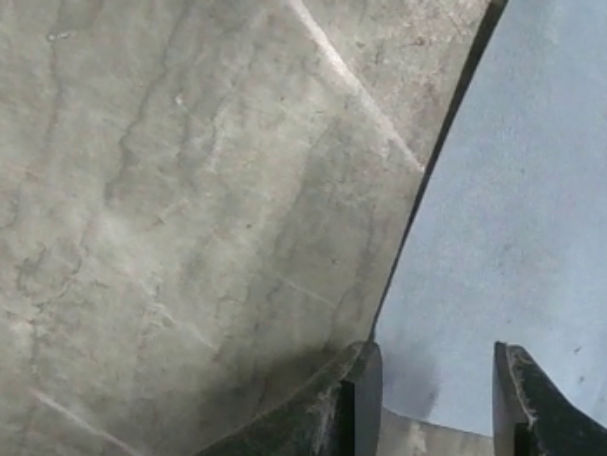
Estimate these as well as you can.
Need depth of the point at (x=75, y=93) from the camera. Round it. 13 cm.
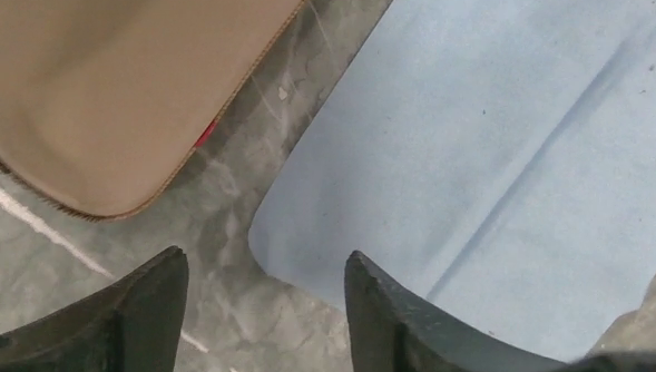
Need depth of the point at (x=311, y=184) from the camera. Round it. 16 cm.
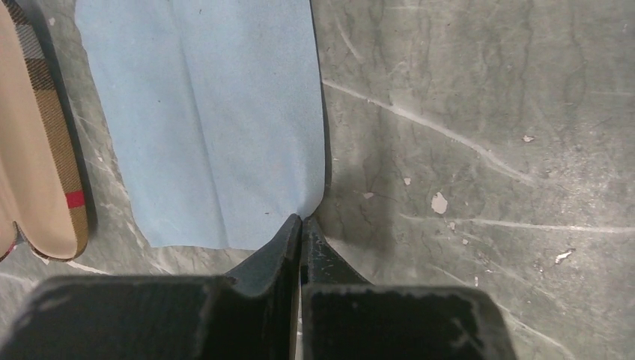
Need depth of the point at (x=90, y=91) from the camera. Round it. 18 cm.
